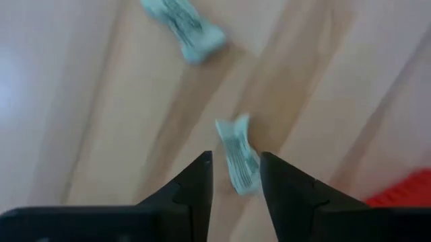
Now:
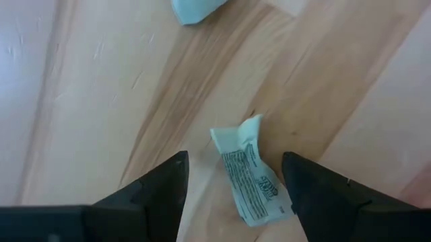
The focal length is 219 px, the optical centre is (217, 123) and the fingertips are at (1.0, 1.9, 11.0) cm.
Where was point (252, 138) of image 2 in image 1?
[243, 131]
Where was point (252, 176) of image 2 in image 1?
[243, 156]
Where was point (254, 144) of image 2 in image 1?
[244, 135]
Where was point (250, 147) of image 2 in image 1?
[242, 136]
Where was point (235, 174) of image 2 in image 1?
[231, 153]
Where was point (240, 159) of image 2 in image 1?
[235, 144]
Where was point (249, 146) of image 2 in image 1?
[241, 136]
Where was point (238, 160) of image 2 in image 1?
[233, 145]
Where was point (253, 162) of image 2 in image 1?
[244, 146]
